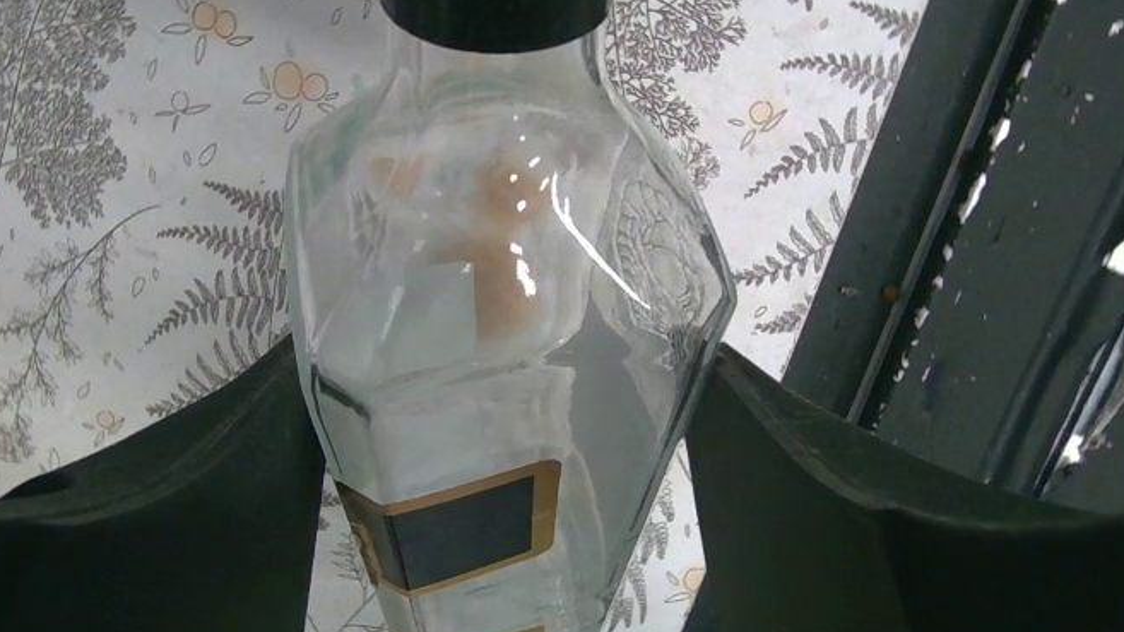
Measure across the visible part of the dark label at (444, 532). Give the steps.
Physical size ≈ 3.3 cm
Opposite edges: (359, 542), (555, 519)
Apparent size = √((555 - 359)² + (542 - 519)²) = 197 px
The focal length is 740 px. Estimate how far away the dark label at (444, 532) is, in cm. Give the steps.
Distance from the camera = focal length × physical size / apparent size = 740 × 3.3 / 197 = 12.4 cm
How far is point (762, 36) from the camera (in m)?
0.239
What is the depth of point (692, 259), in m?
0.108
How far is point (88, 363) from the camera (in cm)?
28.8
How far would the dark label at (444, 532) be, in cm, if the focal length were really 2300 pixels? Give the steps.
Distance from the camera = focal length × physical size / apparent size = 2300 × 3.3 / 197 = 38.5 cm
